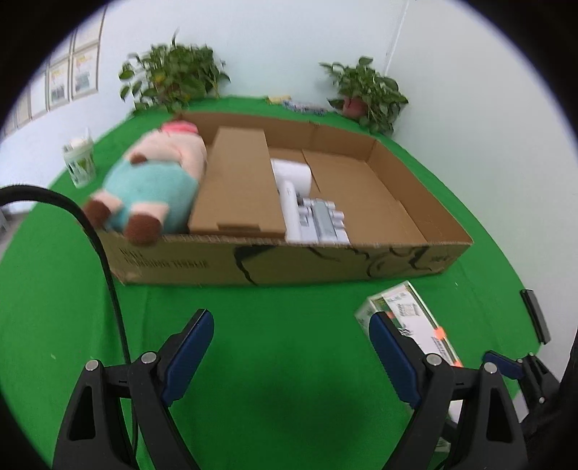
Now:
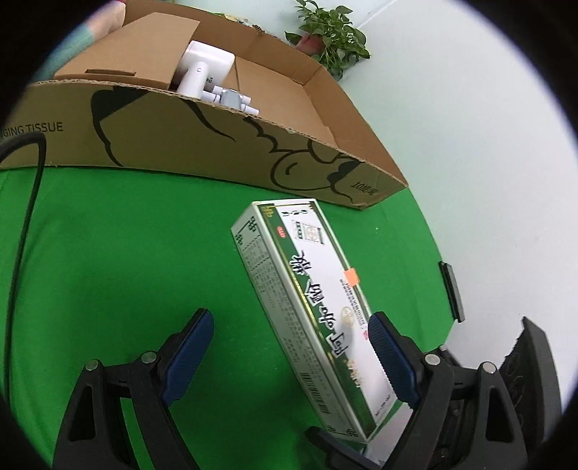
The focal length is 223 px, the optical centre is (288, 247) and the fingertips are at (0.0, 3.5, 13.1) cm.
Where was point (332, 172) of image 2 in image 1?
[410, 258]
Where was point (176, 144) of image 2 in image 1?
[300, 269]
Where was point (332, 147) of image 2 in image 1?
[406, 245]
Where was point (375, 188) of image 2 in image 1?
[447, 256]
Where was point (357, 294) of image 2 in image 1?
[444, 344]
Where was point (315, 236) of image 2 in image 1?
[412, 311]
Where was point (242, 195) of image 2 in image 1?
[350, 291]
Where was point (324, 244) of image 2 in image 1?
[419, 315]
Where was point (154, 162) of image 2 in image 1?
[282, 279]
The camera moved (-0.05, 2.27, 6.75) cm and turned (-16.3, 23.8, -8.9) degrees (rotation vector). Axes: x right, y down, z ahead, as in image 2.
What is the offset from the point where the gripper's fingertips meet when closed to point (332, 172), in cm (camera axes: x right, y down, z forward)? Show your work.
Same point in image 1: (410, 258)
Lens distortion: too large to triangulate
Estimated depth ≈ 18.5 cm
Right of the camera ≈ 3.8 cm
Down from the camera ≈ -6.6 cm
From the fingertips = (right, down, depth) - fingertips = (3.8, -6.6, 18.5) - (0.0, 3.5, 13.1) = (3.8, -10.1, 5.4) cm
Would closing now pinch that exact spot? no
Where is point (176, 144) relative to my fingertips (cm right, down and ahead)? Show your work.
Same point in image 1: (300, 269)
Lens distortion: too large to triangulate
Estimated depth ≈ 11.1 cm
Right of the camera ≈ -6.7 cm
Down from the camera ≈ -6.2 cm
From the fingertips = (right, down, depth) - fingertips = (-6.7, -6.2, 11.1) - (0.0, 3.5, 13.1) = (-6.7, -9.7, -2.0) cm
Would closing now pinch that exact spot? no
